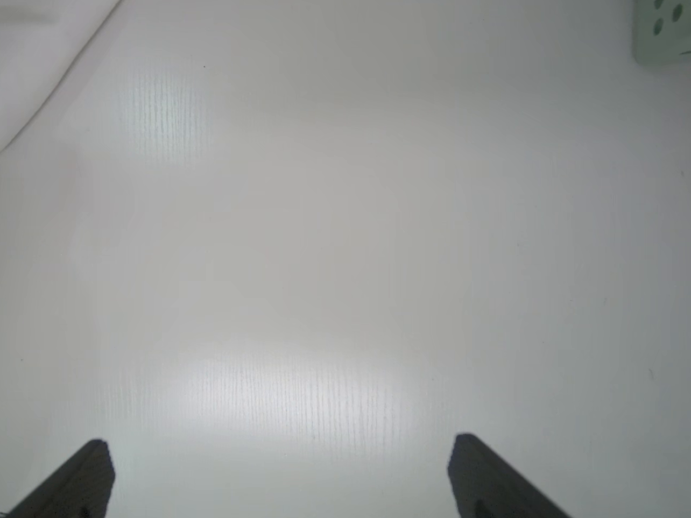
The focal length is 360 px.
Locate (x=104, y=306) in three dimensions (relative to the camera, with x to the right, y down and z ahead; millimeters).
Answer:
(-239, 45, 321)

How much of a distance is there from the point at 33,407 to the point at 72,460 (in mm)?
388

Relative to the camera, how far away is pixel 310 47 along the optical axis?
0.30 metres

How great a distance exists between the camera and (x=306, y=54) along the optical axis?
29.7 centimetres

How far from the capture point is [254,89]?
0.989ft

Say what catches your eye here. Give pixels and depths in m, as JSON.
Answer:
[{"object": "basket", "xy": [687, 5], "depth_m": 0.241}, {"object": "white shirt", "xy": [6, 37], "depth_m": 0.295}]

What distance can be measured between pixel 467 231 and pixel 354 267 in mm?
90

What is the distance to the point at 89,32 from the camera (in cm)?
30.6

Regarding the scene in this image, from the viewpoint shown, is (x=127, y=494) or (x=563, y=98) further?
(x=127, y=494)

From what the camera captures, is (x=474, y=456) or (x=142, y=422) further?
(x=142, y=422)

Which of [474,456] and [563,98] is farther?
[563,98]

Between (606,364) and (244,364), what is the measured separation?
0.28 metres

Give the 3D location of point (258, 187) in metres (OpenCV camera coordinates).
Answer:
(-0.078, -0.058, 0.307)

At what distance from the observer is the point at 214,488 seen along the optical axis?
324 millimetres

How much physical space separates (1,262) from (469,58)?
0.48m

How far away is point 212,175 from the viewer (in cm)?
30.8

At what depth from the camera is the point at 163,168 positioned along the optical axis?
311 mm

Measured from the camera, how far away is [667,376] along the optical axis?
0.30 meters
